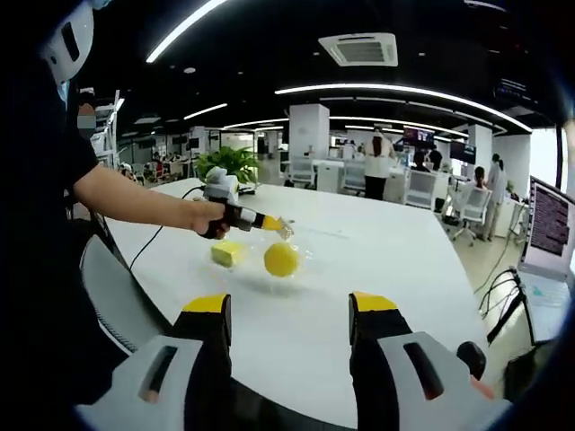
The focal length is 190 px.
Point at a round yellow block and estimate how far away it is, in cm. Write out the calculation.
Pixel: (280, 258)
Endpoints: (269, 248), (293, 272)
Size in pixels = sqrt((293 - 269)**2 + (272 - 248)**2) = 34 px
Physical size ~ 7.1 cm
Distance from the camera = focal length * physical size / size in pixels = 190 * 7.1 / 34 = 39.7 cm
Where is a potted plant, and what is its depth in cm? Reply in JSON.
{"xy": [240, 162], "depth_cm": 95.9}
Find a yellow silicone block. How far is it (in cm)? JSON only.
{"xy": [228, 253], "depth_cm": 48.3}
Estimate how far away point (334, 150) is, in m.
5.673
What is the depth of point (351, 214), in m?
0.886
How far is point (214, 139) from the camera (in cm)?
539.1
